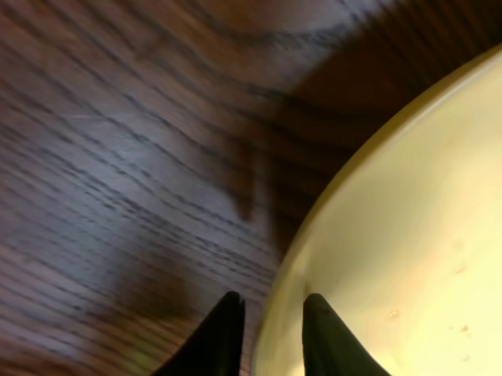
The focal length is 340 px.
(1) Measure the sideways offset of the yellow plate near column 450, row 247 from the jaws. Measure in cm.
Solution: right by 5.4
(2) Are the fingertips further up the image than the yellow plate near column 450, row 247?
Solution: no
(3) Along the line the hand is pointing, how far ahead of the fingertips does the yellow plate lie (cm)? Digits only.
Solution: 1.2
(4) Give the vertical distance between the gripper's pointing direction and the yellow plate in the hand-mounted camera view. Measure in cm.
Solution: up by 1.2
